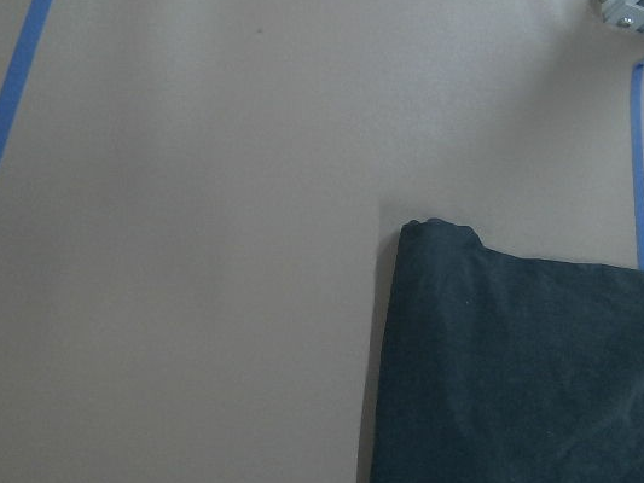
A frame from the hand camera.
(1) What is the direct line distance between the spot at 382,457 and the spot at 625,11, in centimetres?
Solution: 36 cm.
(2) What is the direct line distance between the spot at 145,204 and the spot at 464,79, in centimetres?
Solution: 22 cm.
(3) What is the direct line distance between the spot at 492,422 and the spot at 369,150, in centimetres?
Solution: 17 cm.
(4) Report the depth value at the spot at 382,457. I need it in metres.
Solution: 0.29 m.
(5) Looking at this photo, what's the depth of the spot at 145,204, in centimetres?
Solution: 30 cm.
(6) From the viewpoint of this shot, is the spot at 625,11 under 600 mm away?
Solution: Yes.
